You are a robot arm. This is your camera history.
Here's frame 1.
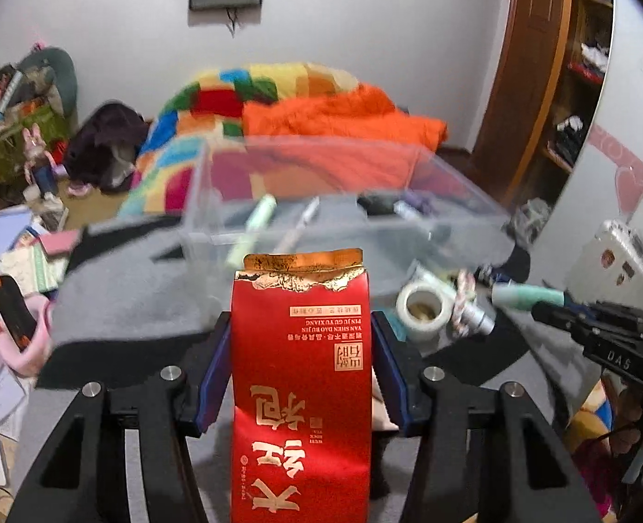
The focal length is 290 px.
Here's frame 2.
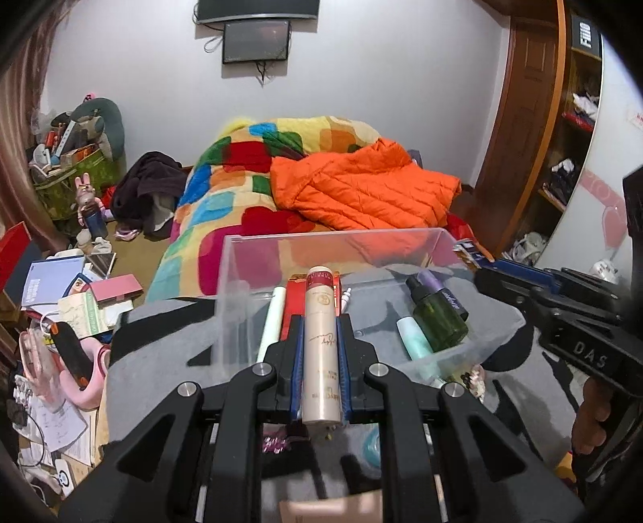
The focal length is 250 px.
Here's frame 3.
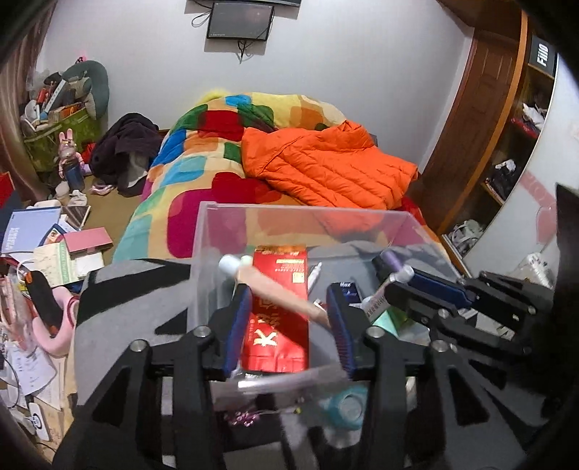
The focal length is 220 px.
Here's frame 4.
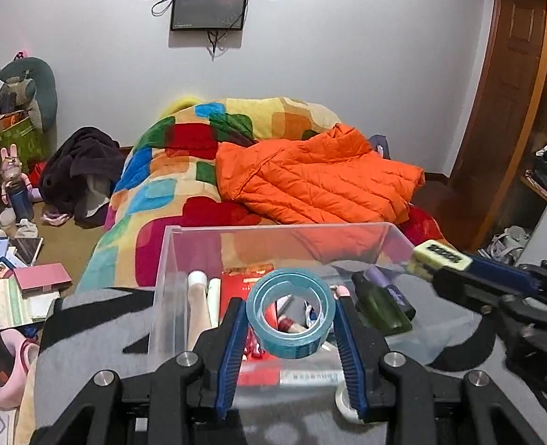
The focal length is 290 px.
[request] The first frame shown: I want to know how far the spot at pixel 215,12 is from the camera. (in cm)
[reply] ~104 cm
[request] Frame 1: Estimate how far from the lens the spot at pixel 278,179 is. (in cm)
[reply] ~29 cm
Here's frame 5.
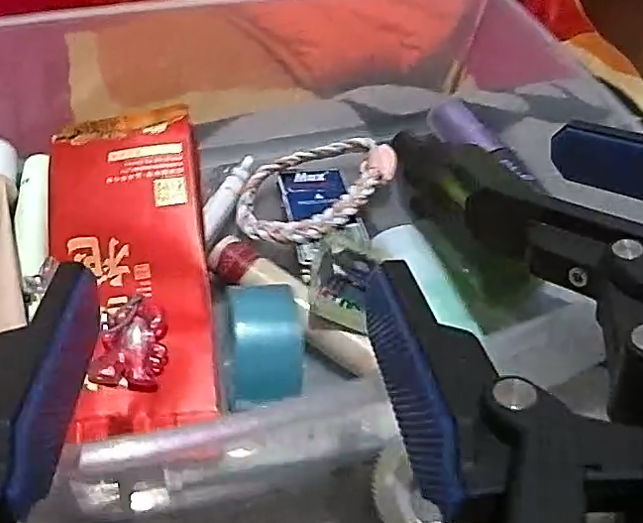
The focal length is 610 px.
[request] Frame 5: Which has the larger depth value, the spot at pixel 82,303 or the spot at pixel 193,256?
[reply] the spot at pixel 193,256
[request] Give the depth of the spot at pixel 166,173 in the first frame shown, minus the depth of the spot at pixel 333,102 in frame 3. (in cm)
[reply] -106 cm
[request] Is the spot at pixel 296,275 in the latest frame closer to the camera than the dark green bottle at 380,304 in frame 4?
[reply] yes
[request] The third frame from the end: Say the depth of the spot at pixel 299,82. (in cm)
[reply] ~137 cm
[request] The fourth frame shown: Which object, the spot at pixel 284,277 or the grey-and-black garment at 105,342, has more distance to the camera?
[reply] the grey-and-black garment at 105,342
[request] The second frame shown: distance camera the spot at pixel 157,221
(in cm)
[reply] ~74 cm
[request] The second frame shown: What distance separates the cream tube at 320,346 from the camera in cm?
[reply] ~10 cm
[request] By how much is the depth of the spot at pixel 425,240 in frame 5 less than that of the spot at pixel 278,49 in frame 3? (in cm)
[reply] 93 cm
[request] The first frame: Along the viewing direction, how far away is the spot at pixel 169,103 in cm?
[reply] ~67 cm
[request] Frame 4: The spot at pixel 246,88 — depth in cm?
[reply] ~159 cm
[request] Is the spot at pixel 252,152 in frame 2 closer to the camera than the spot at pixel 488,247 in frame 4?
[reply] yes
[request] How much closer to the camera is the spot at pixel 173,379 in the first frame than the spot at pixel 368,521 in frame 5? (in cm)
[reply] 11 cm
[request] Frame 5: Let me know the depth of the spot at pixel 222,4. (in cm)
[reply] ~21 cm
